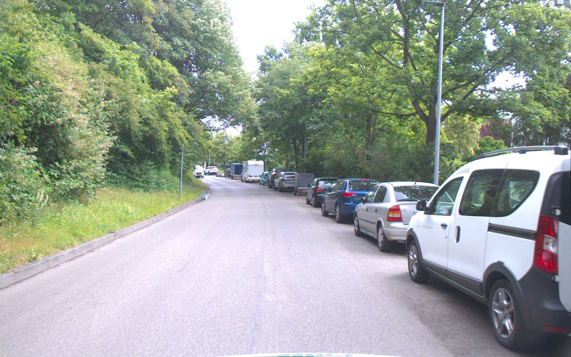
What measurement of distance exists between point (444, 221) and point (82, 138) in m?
12.0

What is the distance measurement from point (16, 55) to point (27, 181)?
98.3 inches

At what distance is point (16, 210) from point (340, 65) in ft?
42.1

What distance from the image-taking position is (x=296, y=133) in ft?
149

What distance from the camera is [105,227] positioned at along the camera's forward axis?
11.6 metres

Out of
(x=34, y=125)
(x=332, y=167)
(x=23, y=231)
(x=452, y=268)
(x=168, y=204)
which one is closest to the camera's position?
(x=452, y=268)

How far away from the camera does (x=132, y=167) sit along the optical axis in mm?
20434

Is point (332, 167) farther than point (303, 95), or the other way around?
point (303, 95)

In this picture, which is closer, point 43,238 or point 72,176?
point 43,238

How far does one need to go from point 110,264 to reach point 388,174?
1401cm

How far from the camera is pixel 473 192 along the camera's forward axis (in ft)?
18.0

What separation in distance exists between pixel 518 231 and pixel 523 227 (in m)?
0.06

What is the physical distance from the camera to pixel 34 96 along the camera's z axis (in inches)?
448

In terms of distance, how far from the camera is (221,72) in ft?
101

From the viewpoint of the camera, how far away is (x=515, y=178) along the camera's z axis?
4.69 m

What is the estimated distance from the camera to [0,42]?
8500 mm

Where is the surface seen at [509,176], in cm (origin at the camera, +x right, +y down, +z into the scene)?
(219, 1, 480)

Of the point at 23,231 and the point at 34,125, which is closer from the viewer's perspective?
the point at 23,231

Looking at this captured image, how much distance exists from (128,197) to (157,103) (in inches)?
248

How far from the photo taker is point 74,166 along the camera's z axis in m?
12.7

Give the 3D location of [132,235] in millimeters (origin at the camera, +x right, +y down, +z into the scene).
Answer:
(-4042, 1473, 12327)

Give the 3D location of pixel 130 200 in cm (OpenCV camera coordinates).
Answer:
(-536, 80, 1615)

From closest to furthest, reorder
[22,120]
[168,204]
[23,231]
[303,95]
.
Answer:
[23,231] < [22,120] < [168,204] < [303,95]
